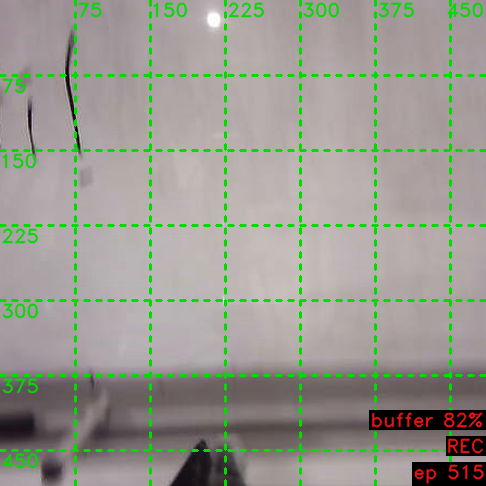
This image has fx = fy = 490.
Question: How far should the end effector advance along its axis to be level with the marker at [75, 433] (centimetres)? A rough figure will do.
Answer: 20 centimetres

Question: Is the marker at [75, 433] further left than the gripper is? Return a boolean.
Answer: true

